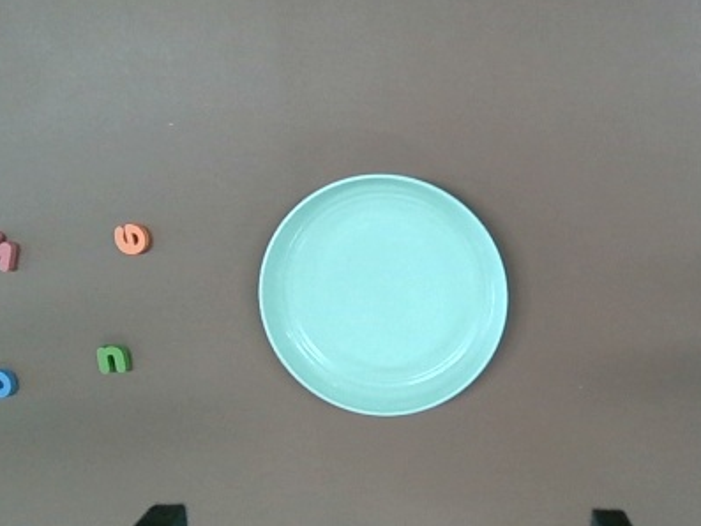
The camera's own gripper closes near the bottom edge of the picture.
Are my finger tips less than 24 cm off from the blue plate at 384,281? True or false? false
